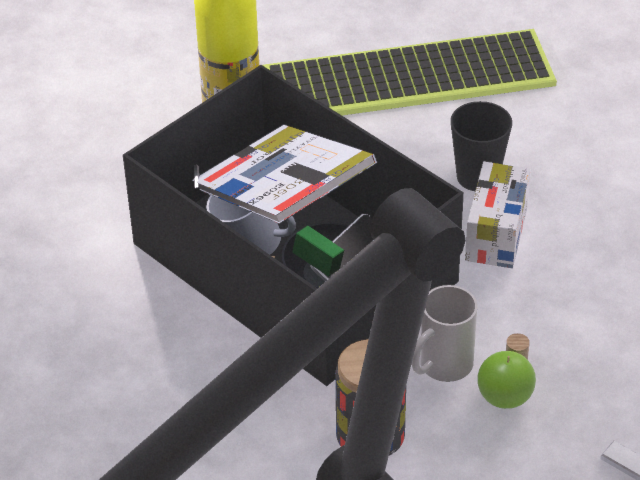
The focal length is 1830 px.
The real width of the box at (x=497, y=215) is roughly 0.07 metres.
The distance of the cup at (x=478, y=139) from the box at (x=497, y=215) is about 0.19 metres.
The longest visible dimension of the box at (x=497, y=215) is 0.14 metres.
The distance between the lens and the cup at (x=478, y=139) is 2.66 metres.
